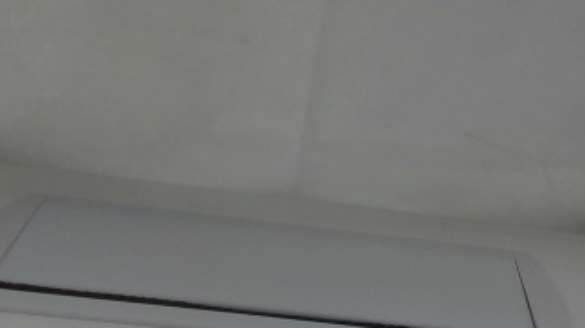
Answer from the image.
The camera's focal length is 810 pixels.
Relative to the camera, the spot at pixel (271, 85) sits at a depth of 0.528 m.
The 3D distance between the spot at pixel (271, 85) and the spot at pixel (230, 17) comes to 0.049 m.
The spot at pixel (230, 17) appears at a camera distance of 0.511 m.
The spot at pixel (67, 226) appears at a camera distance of 0.504 m.
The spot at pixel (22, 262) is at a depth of 0.462 m.
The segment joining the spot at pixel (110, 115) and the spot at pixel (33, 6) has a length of 0.080 m.
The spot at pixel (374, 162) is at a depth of 0.546 m.
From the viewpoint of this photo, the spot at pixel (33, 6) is 0.524 m away.
